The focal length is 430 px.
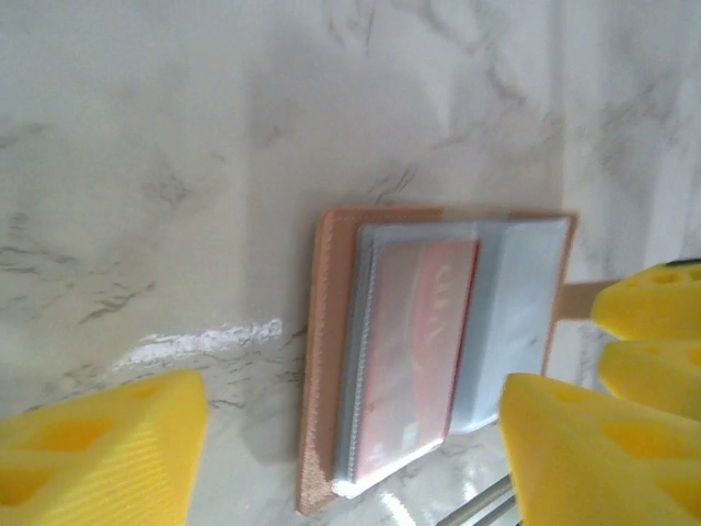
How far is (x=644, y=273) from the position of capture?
0.614 feet

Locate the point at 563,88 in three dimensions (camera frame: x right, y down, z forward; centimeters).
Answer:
(10.1, -8.1, 20.0)

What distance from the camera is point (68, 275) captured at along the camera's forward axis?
0.092 metres

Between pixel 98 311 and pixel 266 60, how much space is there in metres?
0.073

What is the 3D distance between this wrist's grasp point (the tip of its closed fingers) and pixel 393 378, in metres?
0.055

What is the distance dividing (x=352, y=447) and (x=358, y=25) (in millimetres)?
132

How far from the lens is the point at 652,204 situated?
0.310 m

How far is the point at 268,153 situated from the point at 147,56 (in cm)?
3.6

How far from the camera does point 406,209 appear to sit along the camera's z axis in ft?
0.475

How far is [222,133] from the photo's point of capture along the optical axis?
10.6 cm

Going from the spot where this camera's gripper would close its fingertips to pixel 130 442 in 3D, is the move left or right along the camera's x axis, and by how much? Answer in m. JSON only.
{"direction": "left", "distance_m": 0.035}

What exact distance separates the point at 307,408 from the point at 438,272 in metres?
0.063

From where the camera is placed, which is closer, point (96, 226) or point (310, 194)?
point (96, 226)

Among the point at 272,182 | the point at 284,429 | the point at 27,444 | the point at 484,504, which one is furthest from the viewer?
the point at 484,504

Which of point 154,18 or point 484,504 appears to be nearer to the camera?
point 154,18

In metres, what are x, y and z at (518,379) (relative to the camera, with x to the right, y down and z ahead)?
(0.034, 0.024, 0.086)

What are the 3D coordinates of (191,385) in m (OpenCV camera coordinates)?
(-0.032, 0.025, 0.088)

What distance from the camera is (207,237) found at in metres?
0.110

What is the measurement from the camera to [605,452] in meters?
0.061

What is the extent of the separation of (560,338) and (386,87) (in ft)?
0.656

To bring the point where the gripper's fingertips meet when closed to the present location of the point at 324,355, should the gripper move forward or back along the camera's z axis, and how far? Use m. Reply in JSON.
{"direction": "forward", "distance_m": 0.035}

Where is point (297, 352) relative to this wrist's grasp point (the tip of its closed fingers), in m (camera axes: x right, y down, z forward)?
(-0.017, -0.001, 0.041)

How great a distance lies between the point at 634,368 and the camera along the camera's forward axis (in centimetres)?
13.9

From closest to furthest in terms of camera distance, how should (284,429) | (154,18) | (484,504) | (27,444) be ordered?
1. (27,444)
2. (154,18)
3. (284,429)
4. (484,504)

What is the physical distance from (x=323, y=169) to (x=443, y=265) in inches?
2.16

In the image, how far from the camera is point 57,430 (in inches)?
2.74
